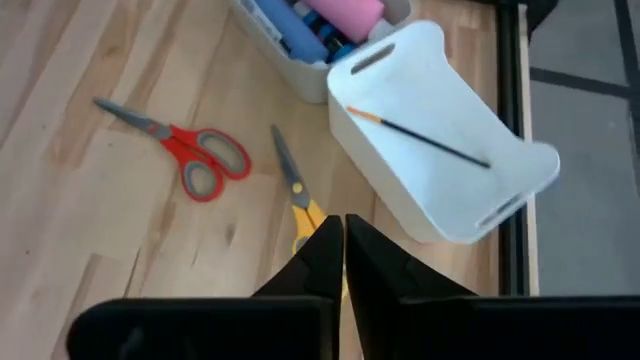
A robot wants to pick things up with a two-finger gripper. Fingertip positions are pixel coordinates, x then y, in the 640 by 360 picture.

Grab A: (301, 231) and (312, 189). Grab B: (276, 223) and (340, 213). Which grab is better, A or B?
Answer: B

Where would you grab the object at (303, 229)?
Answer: [[284, 209], [329, 210]]

